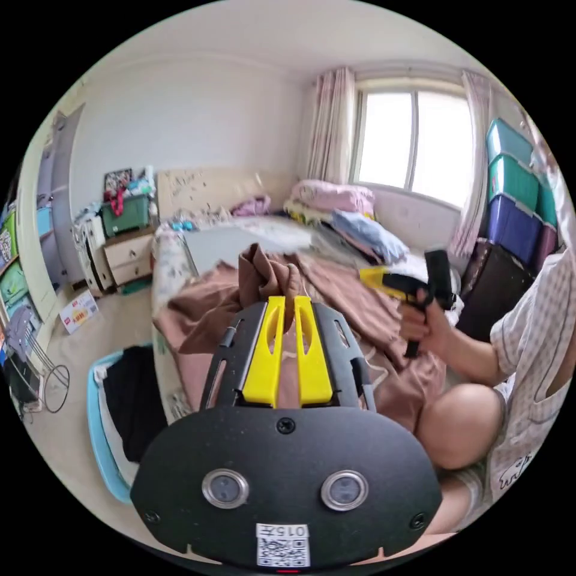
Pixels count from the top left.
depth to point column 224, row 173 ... 180.8 centimetres.
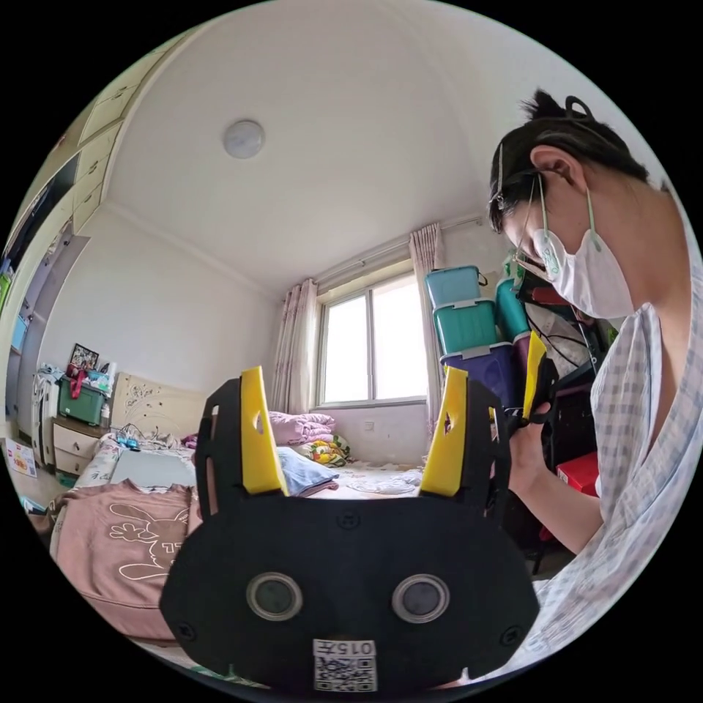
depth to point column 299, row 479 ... 84.0 centimetres.
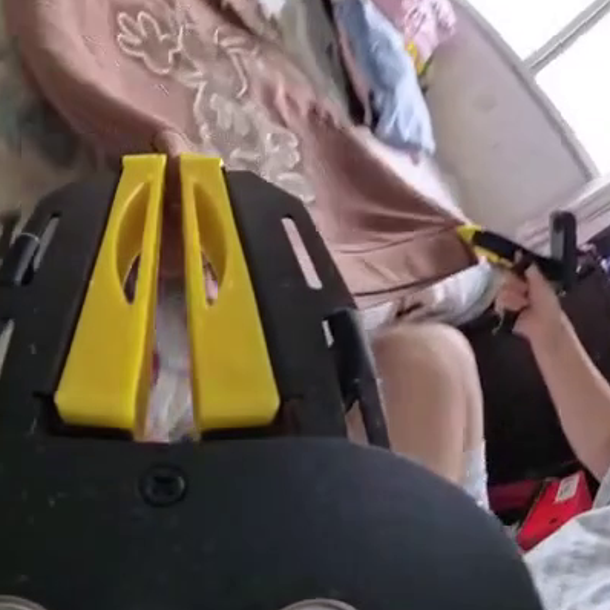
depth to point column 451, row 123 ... 217.3 centimetres.
